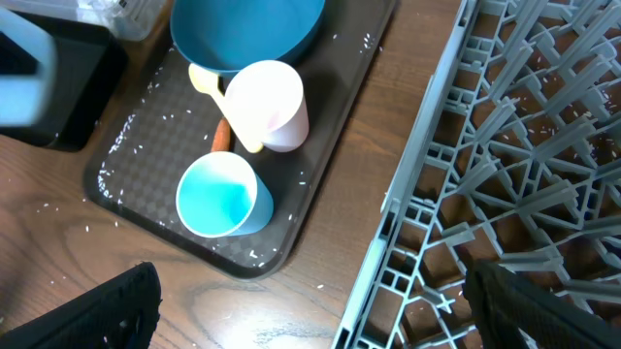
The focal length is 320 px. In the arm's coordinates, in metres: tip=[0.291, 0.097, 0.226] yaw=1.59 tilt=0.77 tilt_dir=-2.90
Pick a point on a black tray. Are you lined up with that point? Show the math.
Black tray: pixel (143, 174)
Where the gripper would land, going straight down: (356, 281)
Error right in the picture ≈ -0.263 m
Error up in the picture ≈ 0.126 m
Picture right, in the arm's axes = (cos(yaw), sin(yaw)) = (cos(1.59), sin(1.59)) = (-0.019, 1.000)
Picture up, in the arm's axes = (-sin(yaw), cos(yaw)) = (-1.000, -0.019)
Move = error right * picture right + error up * picture up = -0.263 * (-0.019, 1.000) + 0.126 * (-1.000, -0.019) = (-0.121, -0.265) m
Target = tip + move = (0.291, 0.097) + (-0.121, -0.265) = (0.170, -0.168) m
Distance to move = sqrt((-0.121)^2 + (-0.265)^2) = 0.291 m
Lined up (within 0.02 m)? 0.291 >= 0.02, so no
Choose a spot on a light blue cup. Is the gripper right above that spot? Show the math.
Light blue cup: pixel (225, 203)
Where the gripper would land, going straight down: (356, 281)
Error right in the picture ≈ -0.136 m
Error up in the picture ≈ 0.080 m
Picture right, in the arm's axes = (cos(yaw), sin(yaw)) = (cos(1.59), sin(1.59)) = (-0.019, 1.000)
Picture up, in the arm's axes = (-sin(yaw), cos(yaw)) = (-1.000, -0.019)
Move = error right * picture right + error up * picture up = -0.136 * (-0.019, 1.000) + 0.080 * (-1.000, -0.019) = (-0.077, -0.138) m
Target = tip + move = (0.291, 0.097) + (-0.077, -0.138) = (0.214, -0.041) m
Distance to move = sqrt((-0.077)^2 + (-0.138)^2) = 0.158 m
Lined up (within 0.02 m)? 0.158 >= 0.02, so no
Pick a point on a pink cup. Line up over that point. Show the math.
Pink cup: pixel (266, 102)
Where the gripper would land, going straight down: (356, 281)
Error right in the picture ≈ -0.086 m
Error up in the picture ≈ 0.184 m
Picture right, in the arm's axes = (cos(yaw), sin(yaw)) = (cos(1.59), sin(1.59)) = (-0.019, 1.000)
Picture up, in the arm's axes = (-sin(yaw), cos(yaw)) = (-1.000, -0.019)
Move = error right * picture right + error up * picture up = -0.086 * (-0.019, 1.000) + 0.184 * (-1.000, -0.019) = (-0.182, -0.089) m
Target = tip + move = (0.291, 0.097) + (-0.182, -0.089) = (0.109, 0.008) m
Distance to move = sqrt((-0.182)^2 + (-0.089)^2) = 0.203 m
Already lined up (within 0.02 m)? 0.203 >= 0.02, so no
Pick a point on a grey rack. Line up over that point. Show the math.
Grey rack: pixel (559, 198)
Where the gripper would land, going straight down: (356, 281)
Error right in the picture ≈ 0.154 m
Error up in the picture ≈ 0.059 m
Picture right, in the arm's axes = (cos(yaw), sin(yaw)) = (cos(1.59), sin(1.59)) = (-0.019, 1.000)
Picture up, in the arm's axes = (-sin(yaw), cos(yaw)) = (-1.000, -0.019)
Move = error right * picture right + error up * picture up = 0.154 * (-0.019, 1.000) + 0.059 * (-1.000, -0.019) = (-0.062, 0.153) m
Target = tip + move = (0.291, 0.097) + (-0.062, 0.153) = (0.229, 0.250) m
Distance to move = sqrt((-0.062)^2 + 0.153^2) = 0.165 m
Already lined up (within 0.02 m)? 0.165 >= 0.02, so no
